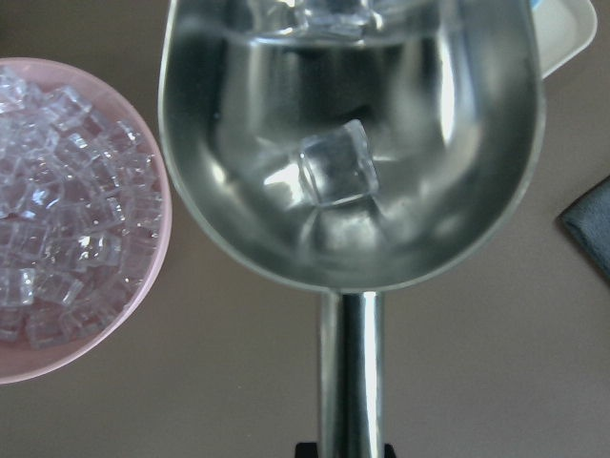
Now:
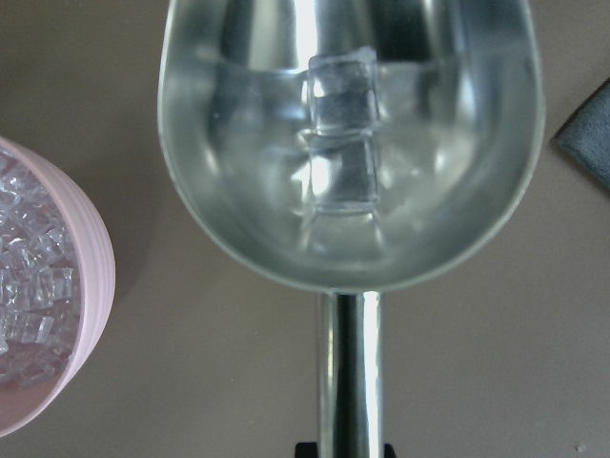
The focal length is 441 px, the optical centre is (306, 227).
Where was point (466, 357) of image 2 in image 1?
[468, 397]
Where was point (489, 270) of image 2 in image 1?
[496, 319]
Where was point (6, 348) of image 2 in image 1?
[30, 301]
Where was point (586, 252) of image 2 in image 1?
[578, 317]
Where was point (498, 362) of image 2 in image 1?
[495, 406]
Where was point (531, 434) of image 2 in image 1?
out of view
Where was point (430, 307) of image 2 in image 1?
[441, 344]
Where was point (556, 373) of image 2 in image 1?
[545, 426]
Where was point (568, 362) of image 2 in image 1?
[556, 416]
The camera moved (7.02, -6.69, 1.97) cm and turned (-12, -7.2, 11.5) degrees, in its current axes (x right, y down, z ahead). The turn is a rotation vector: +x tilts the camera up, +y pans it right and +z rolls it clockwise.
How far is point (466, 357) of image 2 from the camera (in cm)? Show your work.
Match in image 1: (468, 397)
Lens distortion: small
Corrected for the turn = (468, 397) rotated by (12, 7.2, -11.5) degrees = (547, 264)
Disparity in y = 264 − 357 = -93 px
Pixels from centre = 264 − 227 = 37 px
Depth = (focal length × move down − pixels from centre × move ahead) / disparity = (441 × (-6.69) − 37 × 1.97) / (-93) = (-2950.29 − 72.89) / (-93) = -3023.18 / (-93) = 32.5 cm
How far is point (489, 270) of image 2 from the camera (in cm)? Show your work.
Match in image 1: (496, 319)
Lens distortion: small
Corrected for the turn = (496, 319) rotated by (12, 7.2, -11.5) degrees = (569, 181)
Disparity in y = 181 − 270 = -89 px
Pixels from centre = 181 − 227 = -46 px
Depth = (focal length × move down − pixels from centre × move ahead) / disparity = (441 × (-6.69) − (-46) × 1.97) / (-89) = (-2950.29 − (-90.62)) / (-89) = -2859.67 / (-89) = 32.1 cm
